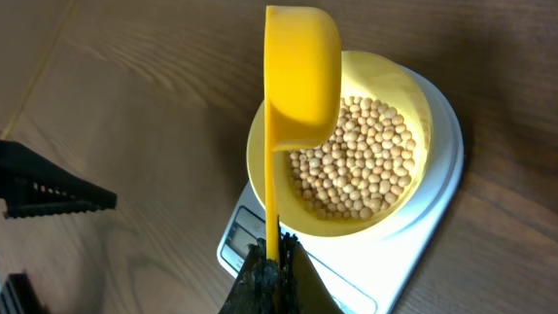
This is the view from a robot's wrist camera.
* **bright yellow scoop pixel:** (298,66)
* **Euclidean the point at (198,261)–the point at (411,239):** 21.4 cm
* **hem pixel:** not visible
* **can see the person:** no
